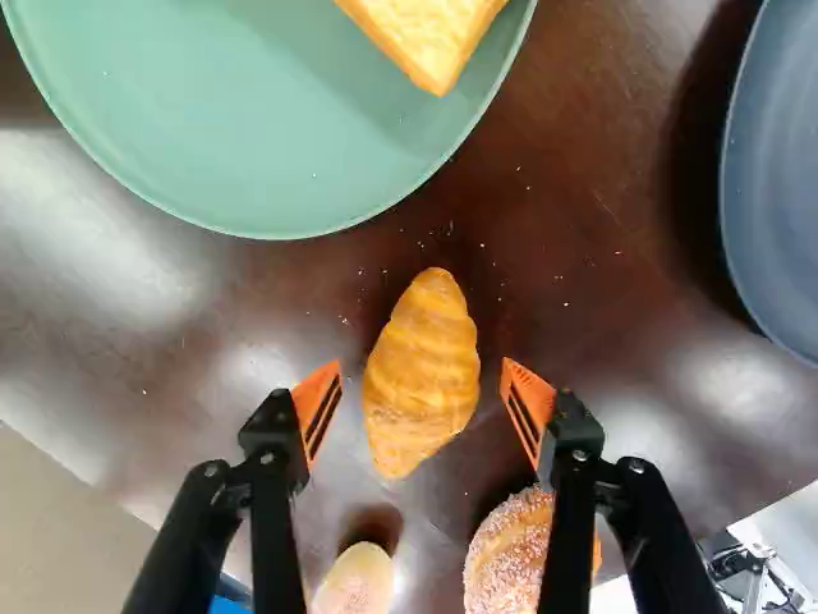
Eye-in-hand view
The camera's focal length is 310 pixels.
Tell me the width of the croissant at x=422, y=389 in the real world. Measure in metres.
0.064 m
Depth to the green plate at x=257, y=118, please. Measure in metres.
0.151 m
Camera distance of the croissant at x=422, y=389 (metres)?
0.159 m
